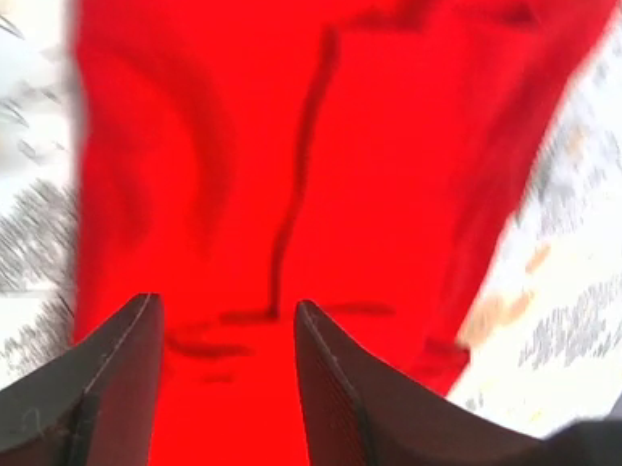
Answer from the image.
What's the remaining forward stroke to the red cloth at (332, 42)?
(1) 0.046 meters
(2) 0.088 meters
2
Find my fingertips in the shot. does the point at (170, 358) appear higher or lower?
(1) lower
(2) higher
1
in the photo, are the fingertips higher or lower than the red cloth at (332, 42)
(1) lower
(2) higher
1
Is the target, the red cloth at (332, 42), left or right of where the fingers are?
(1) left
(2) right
2
